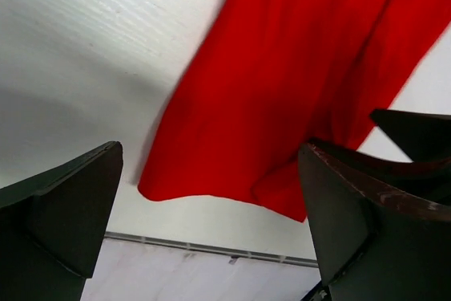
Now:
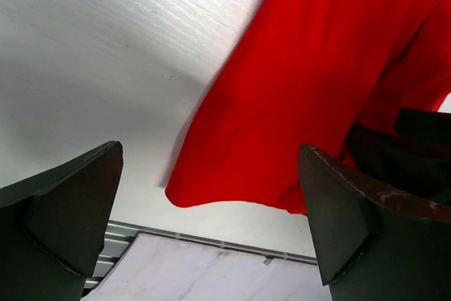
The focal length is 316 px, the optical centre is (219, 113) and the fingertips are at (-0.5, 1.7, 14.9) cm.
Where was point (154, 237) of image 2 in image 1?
[119, 242]
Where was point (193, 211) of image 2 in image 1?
[159, 211]
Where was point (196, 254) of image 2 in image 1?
[163, 258]
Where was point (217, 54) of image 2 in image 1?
[177, 54]
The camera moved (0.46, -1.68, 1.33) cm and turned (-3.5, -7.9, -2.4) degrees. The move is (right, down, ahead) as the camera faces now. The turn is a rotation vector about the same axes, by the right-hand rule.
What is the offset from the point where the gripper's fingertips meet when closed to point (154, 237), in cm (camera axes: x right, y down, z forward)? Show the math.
Same point in image 1: (119, 242)
Lens distortion: small
Corrected for the turn = (119, 242) rotated by (3.5, 7.9, 2.4) degrees = (162, 213)
Disparity in y = 213 - 237 = -24 px
Pixels from centre = 213 - 113 = 100 px
Depth = (focal length × move down - pixels from centre × move ahead) / disparity = (316 × (-1.68) - 100 × 1.33) / (-24) = (-530.88 - 133) / (-24) = -663.88 / (-24) = 27.7 cm
Right of the camera ≈ -5.8 cm
Down from the camera ≈ 11.0 cm
Offset = (right, down, depth) - fingertips = (-5.8, 11.0, 27.7) - (-0.5, 1.7, 14.9) = (-5.3, 9.3, 12.8) cm
Between the fingers? no
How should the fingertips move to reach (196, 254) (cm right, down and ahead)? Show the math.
Same point in image 1: (163, 258)
Lens distortion: small
Corrected for the turn = (163, 258) rotated by (3.5, 7.9, 2.4) degrees = (203, 232)
Disparity in y = 232 - 254 = -22 px
Pixels from centre = 232 - 113 = 119 px
Depth = (focal length × move down - pixels from centre × move ahead) / disparity = (316 × (-1.68) - 119 × 1.33) / (-22) = (-530.88 - 158.27) / (-22) = -689.15 / (-22) = 31.3 cm
Right of the camera = (x - centre x) × depth / focal length = (196 - 219) × 31.3 / 316 = -2.3 cm
Down from the camera = (y - centre y) × depth / focal length = (254 - 113) × 31.3 / 316 = 14.0 cm
Offset = (right, down, depth) - fingertips = (-2.3, 14.0, 31.3) - (-0.5, 1.7, 14.9) = (-1.8, 12.3, 16.4) cm
Between the fingers? no
